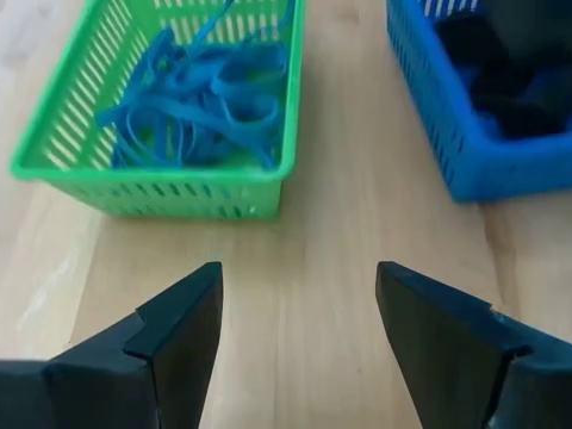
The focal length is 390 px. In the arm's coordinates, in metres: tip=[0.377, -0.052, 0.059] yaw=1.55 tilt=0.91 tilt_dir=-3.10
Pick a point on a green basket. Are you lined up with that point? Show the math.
Green basket: at (230, 191)
Where the gripper would land if it went straight down: (301, 341)
Gap right in the image ≈ -0.025 m
Gap up in the image ≈ 0.049 m
Image right, in the arm's axes = (cos(yaw), sin(yaw)) = (cos(1.55), sin(1.55)) = (0.021, 1.000)
Image up, in the arm's axes = (-sin(yaw), cos(yaw)) = (-1.000, 0.021)
Move = gap right * image right + gap up * image up = -0.025 * (0.021, 1.000) + 0.049 * (-1.000, 0.021) = (-0.050, -0.024) m
New position = tip + move = (0.377, -0.052) + (-0.050, -0.024) = (0.327, -0.076) m
Length of the move = sqrt((-0.050)^2 + (-0.024)^2) = 0.055 m
Lined up (within 0.02 m)? 0.055 >= 0.02, so no
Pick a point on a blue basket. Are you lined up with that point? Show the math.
Blue basket: at (492, 168)
Where the gripper would land if it went straight down: (301, 341)
Gap right in the image ≈ 0.074 m
Gap up in the image ≈ 0.049 m
Image right, in the arm's axes = (cos(yaw), sin(yaw)) = (cos(1.55), sin(1.55)) = (0.021, 1.000)
Image up, in the arm's axes = (-sin(yaw), cos(yaw)) = (-1.000, 0.021)
Move = gap right * image right + gap up * image up = 0.074 * (0.021, 1.000) + 0.049 * (-1.000, 0.021) = (-0.047, 0.075) m
New position = tip + move = (0.377, -0.052) + (-0.047, 0.075) = (0.330, 0.023) m
Length of the move = sqrt((-0.047)^2 + 0.075^2) = 0.089 m
Lined up (within 0.02 m)? 0.089 >= 0.02, so no
